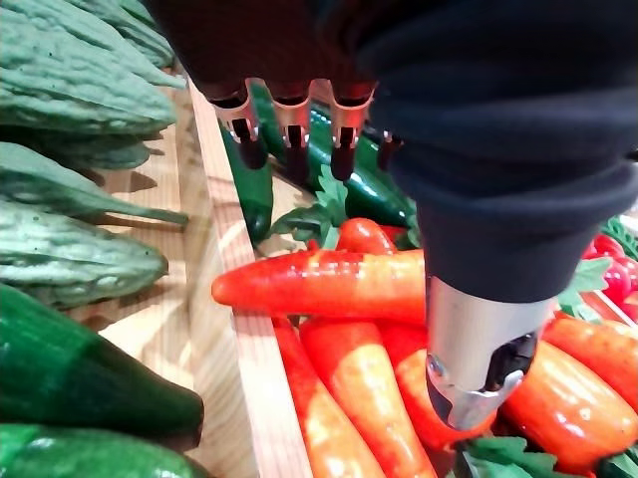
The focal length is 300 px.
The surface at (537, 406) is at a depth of 137 millimeters.
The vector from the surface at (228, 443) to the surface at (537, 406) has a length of 134 millimeters.
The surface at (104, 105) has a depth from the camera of 146 millimeters.
